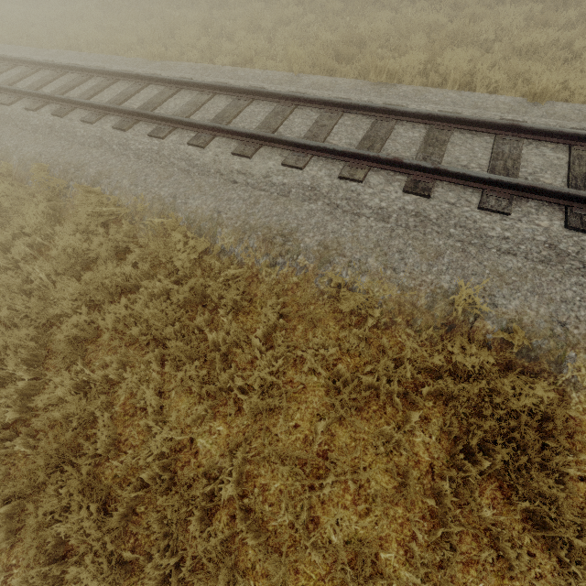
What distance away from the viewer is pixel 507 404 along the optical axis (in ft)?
10.2

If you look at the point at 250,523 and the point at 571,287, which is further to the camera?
the point at 571,287

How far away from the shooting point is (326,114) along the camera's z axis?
5961mm

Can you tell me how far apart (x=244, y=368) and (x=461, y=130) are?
5624 millimetres

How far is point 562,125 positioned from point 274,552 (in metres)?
7.71

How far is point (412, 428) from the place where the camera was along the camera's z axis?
3412mm

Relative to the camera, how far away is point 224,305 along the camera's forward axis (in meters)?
4.62

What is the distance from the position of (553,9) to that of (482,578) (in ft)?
45.3

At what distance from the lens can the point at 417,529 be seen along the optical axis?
9.06ft

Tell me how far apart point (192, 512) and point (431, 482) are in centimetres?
262

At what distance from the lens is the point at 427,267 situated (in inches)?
157

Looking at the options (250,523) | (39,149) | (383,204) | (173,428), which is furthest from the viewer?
(39,149)

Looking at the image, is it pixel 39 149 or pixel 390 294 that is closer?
pixel 390 294

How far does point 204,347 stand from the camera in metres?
3.96

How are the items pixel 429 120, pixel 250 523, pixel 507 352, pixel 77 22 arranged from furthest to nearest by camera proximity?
pixel 77 22, pixel 429 120, pixel 507 352, pixel 250 523

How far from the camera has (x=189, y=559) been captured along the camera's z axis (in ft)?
8.91

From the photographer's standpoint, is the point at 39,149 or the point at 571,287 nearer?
the point at 571,287

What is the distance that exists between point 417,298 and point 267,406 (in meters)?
2.38

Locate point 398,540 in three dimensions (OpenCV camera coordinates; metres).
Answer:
(1.06, 2.47, 2.93)

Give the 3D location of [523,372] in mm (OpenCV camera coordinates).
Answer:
(2800, 963, 3562)

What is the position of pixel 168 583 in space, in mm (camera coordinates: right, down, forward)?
(-1243, 2891, 2914)

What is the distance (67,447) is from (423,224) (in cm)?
565

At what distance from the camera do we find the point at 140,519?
3.22 metres
